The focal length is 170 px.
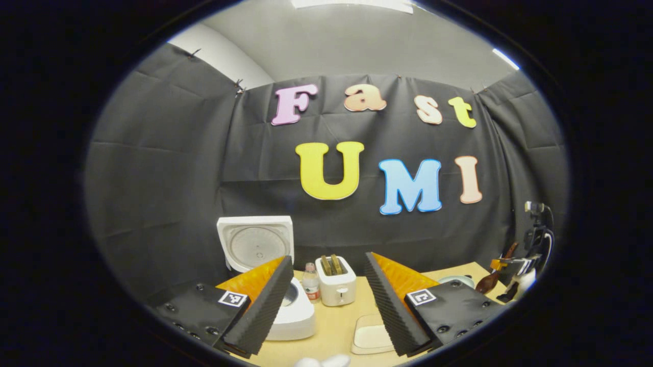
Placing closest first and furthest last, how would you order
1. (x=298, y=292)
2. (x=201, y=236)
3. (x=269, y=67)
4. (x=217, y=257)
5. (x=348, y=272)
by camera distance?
1. (x=298, y=292)
2. (x=348, y=272)
3. (x=201, y=236)
4. (x=217, y=257)
5. (x=269, y=67)

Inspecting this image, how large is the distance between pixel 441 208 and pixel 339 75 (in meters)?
1.131

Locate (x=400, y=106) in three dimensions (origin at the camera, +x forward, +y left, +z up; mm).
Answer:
(774, -429, 527)

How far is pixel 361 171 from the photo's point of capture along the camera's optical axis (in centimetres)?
79.5

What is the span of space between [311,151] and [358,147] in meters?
0.246

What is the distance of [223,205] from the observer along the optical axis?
2.869 ft

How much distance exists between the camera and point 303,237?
81.9 cm

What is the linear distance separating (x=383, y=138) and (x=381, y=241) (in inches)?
23.82

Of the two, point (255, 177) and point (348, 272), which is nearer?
point (348, 272)

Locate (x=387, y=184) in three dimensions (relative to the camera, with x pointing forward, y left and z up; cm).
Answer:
(76.6, -30.2, 0.9)

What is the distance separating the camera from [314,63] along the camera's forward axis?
1802 millimetres

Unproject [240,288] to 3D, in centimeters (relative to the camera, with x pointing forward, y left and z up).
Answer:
(7.7, 5.9, -7.9)

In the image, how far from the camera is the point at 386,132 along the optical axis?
2.566ft

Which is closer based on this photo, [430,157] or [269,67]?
[430,157]

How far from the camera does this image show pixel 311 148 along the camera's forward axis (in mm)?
830

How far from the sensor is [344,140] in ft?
2.687

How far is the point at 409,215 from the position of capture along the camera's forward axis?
0.738m

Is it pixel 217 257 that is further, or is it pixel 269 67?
pixel 269 67

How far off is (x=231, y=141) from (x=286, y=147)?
42.4 centimetres

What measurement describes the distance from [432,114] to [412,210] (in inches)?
26.09

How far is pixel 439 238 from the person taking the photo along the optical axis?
0.685 m

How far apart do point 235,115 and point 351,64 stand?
6.512ft

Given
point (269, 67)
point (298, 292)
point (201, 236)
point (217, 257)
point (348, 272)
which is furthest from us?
point (269, 67)
